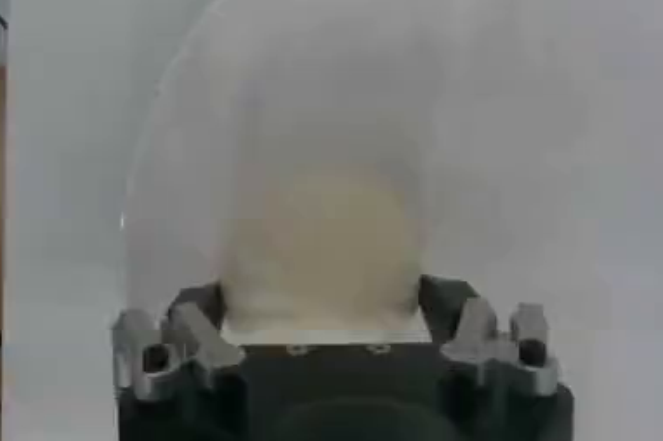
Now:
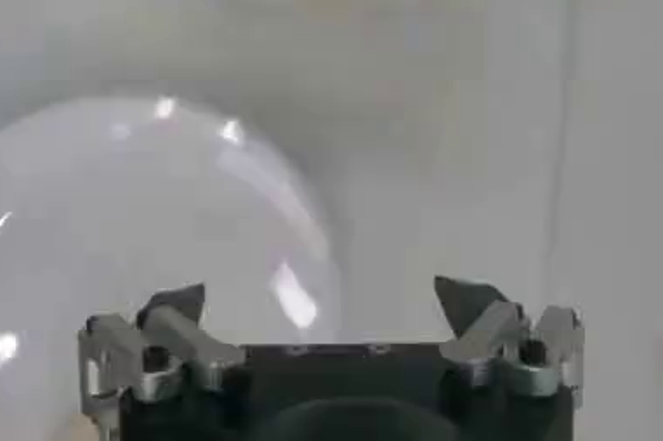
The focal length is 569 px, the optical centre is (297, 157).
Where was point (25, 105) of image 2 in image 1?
out of view
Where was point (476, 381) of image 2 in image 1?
on the gripper
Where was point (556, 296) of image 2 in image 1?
out of view
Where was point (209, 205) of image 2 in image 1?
[659, 63]
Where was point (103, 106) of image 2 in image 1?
out of view
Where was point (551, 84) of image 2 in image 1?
out of view
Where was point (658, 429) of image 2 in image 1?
out of view
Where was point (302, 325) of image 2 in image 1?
out of view
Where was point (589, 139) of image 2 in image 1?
out of view
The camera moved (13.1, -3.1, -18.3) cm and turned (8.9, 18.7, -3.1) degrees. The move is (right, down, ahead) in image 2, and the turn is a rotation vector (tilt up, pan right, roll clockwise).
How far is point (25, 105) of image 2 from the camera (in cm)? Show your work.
Match in image 1: out of view, so can't triangulate
Estimated depth ≈ 40.7 cm
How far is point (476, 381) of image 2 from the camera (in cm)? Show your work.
Match in image 1: it moves with the camera, so can't triangulate
Estimated depth ≈ 12.5 cm
